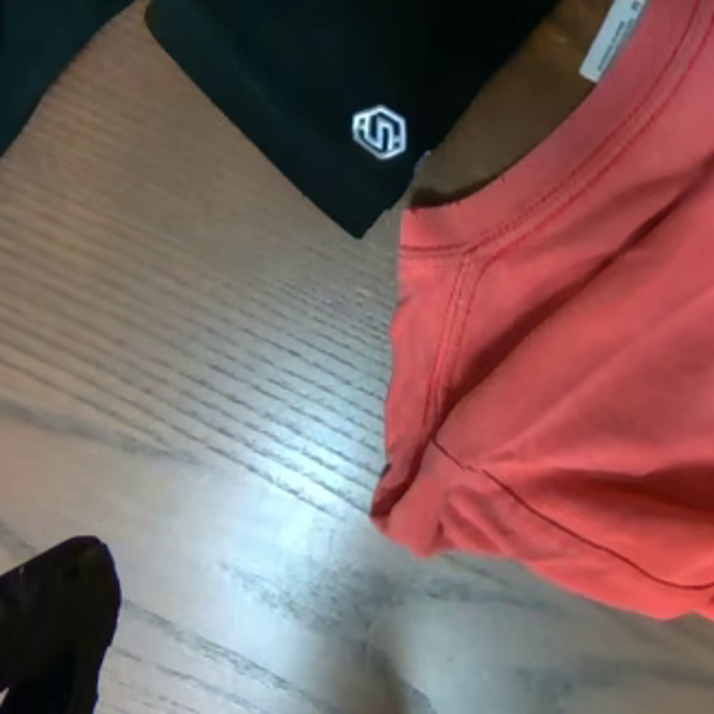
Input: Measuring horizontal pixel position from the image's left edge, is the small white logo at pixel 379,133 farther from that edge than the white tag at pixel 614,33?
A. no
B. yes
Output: A.
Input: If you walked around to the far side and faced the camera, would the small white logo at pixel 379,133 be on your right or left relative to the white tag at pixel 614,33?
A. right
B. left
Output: A.
